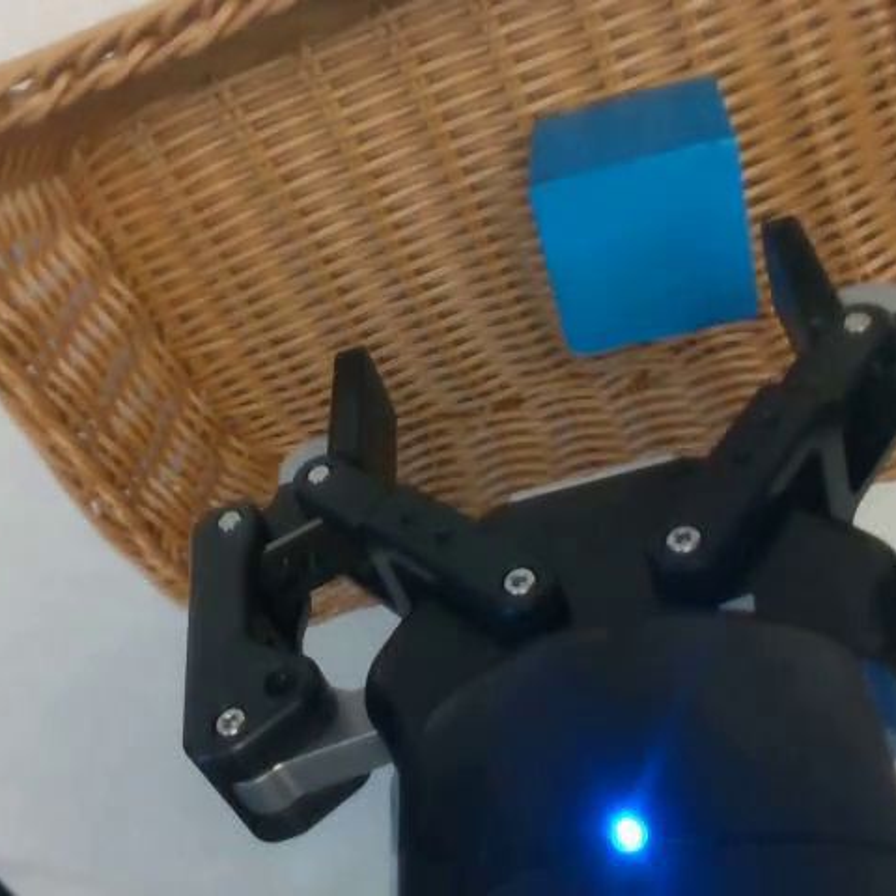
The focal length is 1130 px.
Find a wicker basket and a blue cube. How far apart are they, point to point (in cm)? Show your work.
Wicker basket: pixel (200, 196), depth ≈ 34.3 cm
Blue cube: pixel (637, 172), depth ≈ 27.5 cm
Difference across the image ≈ 12.0 cm
Depth difference = 34.3 - 27.5 = 6.8 cm
Total distance = √(difference across the image² + depth difference²) = √(12.0² + 6.8²) = 13.8 cm
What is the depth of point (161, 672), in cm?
48.9
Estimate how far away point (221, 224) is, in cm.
34.7
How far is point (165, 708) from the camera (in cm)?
50.1
